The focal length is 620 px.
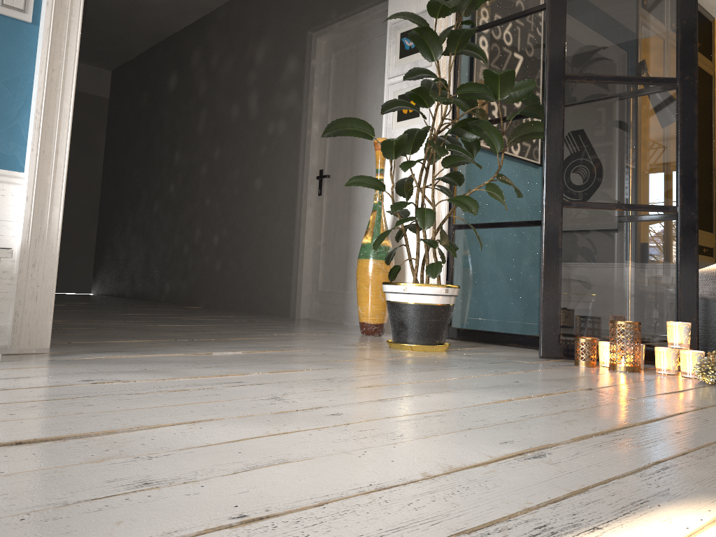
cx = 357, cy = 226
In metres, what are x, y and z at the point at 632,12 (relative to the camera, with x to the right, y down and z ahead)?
(1.20, -0.93, 2.70)

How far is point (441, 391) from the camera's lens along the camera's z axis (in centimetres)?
165

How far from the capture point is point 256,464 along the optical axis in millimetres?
903

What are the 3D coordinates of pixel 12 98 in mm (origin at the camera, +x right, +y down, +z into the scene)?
(-1185, -437, 2124)

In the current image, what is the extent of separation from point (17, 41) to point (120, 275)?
18.5 ft

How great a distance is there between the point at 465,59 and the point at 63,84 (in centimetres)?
225

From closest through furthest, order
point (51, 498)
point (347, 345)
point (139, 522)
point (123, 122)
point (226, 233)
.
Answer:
point (139, 522), point (51, 498), point (347, 345), point (226, 233), point (123, 122)

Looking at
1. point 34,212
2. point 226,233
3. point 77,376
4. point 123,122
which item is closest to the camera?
point 77,376

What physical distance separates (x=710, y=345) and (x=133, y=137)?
6.56 m

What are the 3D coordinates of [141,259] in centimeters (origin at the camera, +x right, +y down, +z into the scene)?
(-244, 38, 698)

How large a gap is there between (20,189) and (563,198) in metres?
2.09

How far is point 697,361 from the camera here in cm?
219

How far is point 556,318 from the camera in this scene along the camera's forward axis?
2.57 metres

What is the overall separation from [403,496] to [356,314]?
3.61 meters

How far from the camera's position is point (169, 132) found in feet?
22.2

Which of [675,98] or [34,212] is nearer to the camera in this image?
[34,212]

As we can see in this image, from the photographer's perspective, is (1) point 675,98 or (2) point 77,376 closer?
(2) point 77,376

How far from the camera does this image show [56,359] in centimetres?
189

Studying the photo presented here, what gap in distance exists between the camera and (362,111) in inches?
181

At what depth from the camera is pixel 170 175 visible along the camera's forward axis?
6.65 m

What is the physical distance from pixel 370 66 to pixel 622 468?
396cm

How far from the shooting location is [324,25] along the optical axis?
4.88 m

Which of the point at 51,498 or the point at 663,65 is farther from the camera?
the point at 663,65
